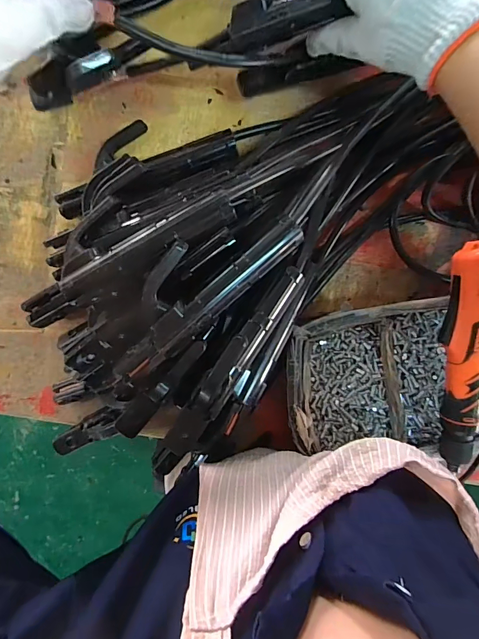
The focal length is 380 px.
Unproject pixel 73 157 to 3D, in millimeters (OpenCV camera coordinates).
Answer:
(-178, -172, 430)

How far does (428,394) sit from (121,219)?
0.377 m

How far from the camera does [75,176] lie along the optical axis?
1.417ft

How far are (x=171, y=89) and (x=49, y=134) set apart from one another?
137 mm

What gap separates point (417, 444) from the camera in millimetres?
439

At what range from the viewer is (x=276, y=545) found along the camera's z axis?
0.225 m

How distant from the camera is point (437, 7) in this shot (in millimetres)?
277

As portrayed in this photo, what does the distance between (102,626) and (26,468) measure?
124.1 centimetres

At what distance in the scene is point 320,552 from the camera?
0.707 ft

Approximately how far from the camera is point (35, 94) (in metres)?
0.397

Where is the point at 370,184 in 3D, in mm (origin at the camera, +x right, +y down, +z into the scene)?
(141, -142, 418)

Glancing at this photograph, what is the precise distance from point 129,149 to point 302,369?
0.980ft

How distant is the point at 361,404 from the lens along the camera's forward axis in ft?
1.396

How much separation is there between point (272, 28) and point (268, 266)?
0.646ft

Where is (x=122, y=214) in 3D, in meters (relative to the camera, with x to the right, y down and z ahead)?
(-0.103, -0.091, 0.348)

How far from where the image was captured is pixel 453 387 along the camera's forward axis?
379mm

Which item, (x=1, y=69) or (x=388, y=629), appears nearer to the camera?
(x=388, y=629)

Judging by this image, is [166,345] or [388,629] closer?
[388,629]

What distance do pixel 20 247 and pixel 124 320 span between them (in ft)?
0.582

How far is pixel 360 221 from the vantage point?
438 mm

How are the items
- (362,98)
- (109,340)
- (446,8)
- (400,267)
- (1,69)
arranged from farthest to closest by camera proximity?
(400,267) → (362,98) → (109,340) → (446,8) → (1,69)

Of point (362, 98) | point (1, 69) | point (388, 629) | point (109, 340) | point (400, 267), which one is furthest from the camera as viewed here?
point (400, 267)

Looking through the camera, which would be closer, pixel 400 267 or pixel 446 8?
pixel 446 8
